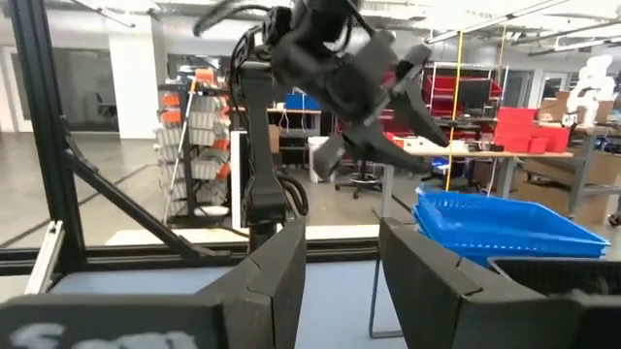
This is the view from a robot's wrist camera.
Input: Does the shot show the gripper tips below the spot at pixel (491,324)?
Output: no
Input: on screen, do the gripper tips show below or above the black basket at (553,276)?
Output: above
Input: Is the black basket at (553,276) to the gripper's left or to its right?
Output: right
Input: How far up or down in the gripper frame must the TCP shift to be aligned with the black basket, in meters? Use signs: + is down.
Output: +0.115
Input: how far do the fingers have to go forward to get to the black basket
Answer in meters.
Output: 0.119
